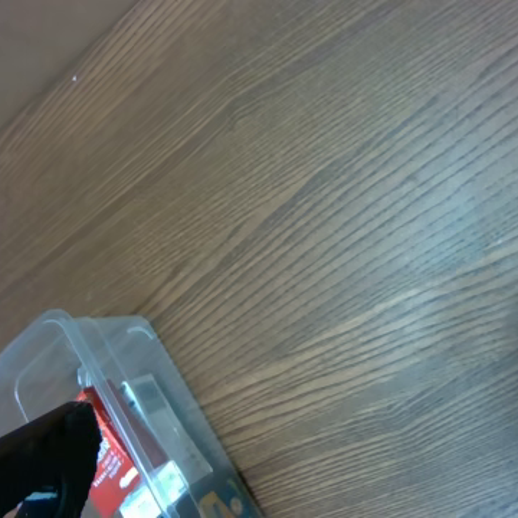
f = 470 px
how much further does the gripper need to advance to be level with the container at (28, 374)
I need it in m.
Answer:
I'd say 0.280 m.
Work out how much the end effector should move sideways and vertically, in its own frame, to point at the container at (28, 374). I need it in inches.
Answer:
It's 10.8 in left and 8.4 in down.
